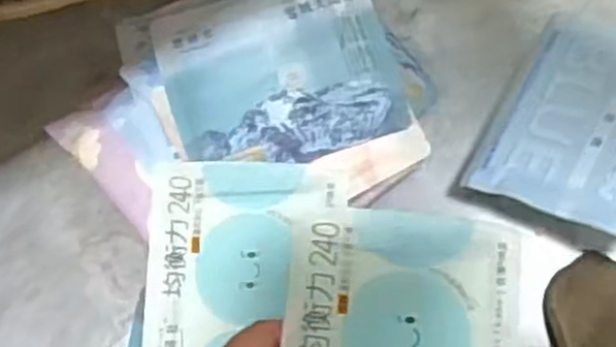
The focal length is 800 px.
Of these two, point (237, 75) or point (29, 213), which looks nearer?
point (237, 75)

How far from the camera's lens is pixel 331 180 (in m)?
0.47

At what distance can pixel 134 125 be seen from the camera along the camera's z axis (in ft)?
1.63

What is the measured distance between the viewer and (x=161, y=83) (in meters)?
0.49

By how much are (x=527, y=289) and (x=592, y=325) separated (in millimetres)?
43

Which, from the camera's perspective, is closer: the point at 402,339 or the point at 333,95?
the point at 402,339

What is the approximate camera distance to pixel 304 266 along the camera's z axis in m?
0.39

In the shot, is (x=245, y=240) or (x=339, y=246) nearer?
(x=339, y=246)

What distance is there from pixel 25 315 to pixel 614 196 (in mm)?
382

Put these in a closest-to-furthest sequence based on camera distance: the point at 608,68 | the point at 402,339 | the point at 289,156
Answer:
1. the point at 402,339
2. the point at 608,68
3. the point at 289,156

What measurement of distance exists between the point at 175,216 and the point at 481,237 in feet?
0.59

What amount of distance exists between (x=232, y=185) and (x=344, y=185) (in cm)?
6.5

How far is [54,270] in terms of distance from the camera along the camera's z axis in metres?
0.54

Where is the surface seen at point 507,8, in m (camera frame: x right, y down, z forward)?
(0.125, -0.103, 0.514)

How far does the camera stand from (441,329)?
1.259 ft

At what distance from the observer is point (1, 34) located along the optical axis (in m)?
0.56

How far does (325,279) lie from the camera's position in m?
0.39

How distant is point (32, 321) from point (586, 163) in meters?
0.37

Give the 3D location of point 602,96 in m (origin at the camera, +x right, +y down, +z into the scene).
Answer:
(0.152, -0.039, 0.421)

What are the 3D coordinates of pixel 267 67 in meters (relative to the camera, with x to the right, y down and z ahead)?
(-0.024, -0.061, 0.478)

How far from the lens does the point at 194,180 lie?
47.3 centimetres

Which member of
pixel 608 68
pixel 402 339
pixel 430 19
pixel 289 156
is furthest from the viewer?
pixel 430 19

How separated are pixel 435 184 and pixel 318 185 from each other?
85 millimetres
